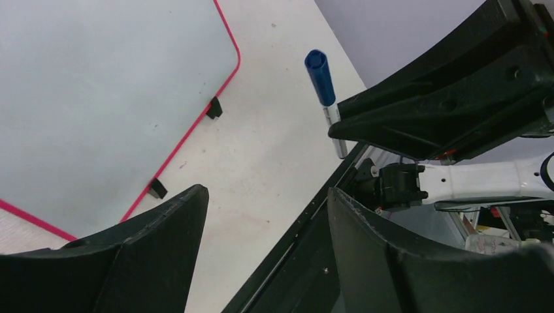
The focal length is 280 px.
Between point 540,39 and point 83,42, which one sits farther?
point 83,42

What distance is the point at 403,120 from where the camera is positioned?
0.186m

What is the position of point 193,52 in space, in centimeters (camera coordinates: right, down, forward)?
(-11.1, -14.5, 37.8)

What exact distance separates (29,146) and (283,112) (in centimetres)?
38.6

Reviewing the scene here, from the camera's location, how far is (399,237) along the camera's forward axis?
82 millimetres

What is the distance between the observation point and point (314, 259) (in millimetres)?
501

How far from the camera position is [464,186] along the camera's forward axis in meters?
0.450

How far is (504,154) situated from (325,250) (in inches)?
20.52

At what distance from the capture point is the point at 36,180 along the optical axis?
246 millimetres

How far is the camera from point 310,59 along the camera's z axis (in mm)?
155

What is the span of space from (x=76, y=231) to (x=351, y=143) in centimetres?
53.5

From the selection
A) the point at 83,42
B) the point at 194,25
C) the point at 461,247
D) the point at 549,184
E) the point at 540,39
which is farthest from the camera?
the point at 461,247

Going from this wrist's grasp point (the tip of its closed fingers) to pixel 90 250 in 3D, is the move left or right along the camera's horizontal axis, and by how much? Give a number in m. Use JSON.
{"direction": "left", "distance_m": 0.039}

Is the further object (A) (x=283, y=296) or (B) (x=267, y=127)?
(B) (x=267, y=127)

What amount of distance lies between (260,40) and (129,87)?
12.38 inches

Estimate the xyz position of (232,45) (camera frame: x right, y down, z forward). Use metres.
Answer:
(-0.068, -0.181, 0.443)

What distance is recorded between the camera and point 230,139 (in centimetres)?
46.1

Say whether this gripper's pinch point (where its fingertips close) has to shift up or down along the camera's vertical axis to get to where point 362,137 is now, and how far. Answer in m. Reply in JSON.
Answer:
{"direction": "up", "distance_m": 0.033}

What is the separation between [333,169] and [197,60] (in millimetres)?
343

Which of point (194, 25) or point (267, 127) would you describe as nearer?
point (194, 25)

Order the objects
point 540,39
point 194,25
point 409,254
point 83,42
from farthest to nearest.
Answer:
point 194,25 > point 83,42 > point 540,39 > point 409,254

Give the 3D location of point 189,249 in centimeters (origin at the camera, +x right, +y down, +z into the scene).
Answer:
(-3.7, 3.8, 12.1)

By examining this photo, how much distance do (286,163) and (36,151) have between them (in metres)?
0.358

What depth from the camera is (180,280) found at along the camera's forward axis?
0.366 feet

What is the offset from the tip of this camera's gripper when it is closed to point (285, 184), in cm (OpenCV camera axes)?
(2.2, 2.7, 35.7)

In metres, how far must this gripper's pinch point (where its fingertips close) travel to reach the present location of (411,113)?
0.107

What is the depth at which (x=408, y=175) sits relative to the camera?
1.612 ft
